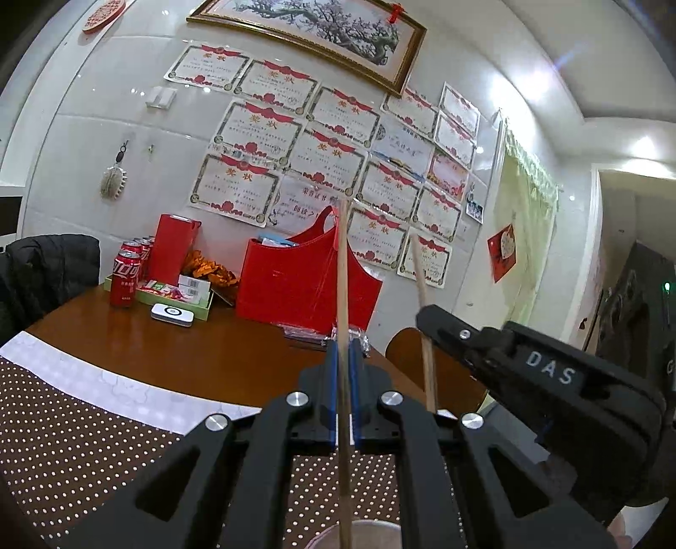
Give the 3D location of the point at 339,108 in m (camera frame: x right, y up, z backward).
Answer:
(-0.003, 0.636, -0.799)

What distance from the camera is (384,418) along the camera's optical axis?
0.075 metres

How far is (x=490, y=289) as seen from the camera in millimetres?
1487

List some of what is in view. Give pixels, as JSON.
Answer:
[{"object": "brown dotted table mat", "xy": [76, 427]}, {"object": "pale round cup", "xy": [359, 536]}]

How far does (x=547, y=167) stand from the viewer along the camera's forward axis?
138.4 centimetres

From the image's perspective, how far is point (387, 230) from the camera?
983 millimetres

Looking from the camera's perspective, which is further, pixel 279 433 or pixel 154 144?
pixel 154 144

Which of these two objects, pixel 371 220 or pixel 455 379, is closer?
pixel 455 379

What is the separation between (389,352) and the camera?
0.915m

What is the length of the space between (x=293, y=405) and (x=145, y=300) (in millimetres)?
580

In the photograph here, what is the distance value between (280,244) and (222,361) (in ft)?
1.255

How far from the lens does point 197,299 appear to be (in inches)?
23.87

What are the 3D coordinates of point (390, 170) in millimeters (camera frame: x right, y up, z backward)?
(197, 435, -930)

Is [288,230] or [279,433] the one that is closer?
[279,433]

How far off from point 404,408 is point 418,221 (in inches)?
41.08

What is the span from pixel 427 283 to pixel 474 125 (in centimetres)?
88.0

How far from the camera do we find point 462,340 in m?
0.121

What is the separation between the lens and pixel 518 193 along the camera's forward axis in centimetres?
128.7
